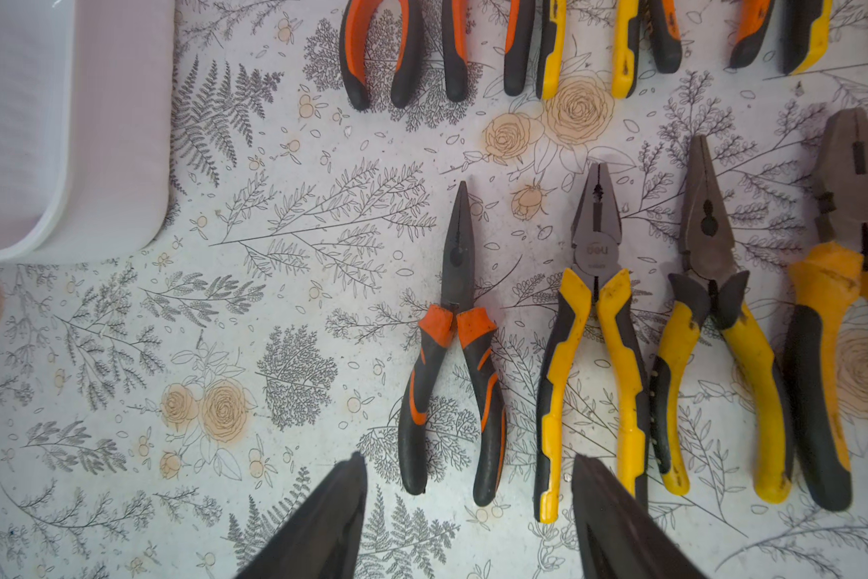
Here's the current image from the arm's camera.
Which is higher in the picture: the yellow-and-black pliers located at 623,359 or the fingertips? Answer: The yellow-and-black pliers located at 623,359
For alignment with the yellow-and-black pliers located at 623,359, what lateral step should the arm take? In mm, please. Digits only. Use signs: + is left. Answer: -77
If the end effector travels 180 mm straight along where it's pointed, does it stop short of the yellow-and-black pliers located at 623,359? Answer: No
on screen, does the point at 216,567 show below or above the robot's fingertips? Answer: Below
